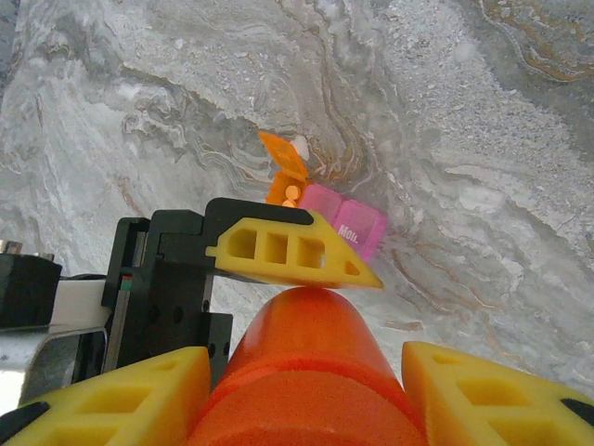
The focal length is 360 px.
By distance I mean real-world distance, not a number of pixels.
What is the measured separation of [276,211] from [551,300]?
0.546ft

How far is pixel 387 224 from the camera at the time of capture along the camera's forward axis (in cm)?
24.3

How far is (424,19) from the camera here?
23.6 centimetres

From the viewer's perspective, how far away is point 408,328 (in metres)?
0.23

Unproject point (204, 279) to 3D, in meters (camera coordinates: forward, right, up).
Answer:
(0.149, -0.038, -0.023)

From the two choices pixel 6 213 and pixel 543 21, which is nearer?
pixel 543 21

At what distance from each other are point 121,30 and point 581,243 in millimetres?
463

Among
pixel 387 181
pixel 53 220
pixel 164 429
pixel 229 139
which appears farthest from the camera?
pixel 53 220

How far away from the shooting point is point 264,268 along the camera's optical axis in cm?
12.8

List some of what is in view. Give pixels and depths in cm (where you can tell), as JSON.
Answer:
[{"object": "desk", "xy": [464, 111], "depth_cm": 22.2}, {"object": "containers", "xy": [326, 209]}]

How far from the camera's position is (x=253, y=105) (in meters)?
0.30

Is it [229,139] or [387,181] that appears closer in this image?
[387,181]

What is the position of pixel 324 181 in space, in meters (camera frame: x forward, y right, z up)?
(0.268, 0.019, 0.031)

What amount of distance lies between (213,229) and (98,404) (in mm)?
70

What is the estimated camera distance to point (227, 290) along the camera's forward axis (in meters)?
0.31

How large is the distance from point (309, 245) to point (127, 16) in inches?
15.74

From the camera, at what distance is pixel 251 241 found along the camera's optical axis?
0.434 ft

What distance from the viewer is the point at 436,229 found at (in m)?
0.23
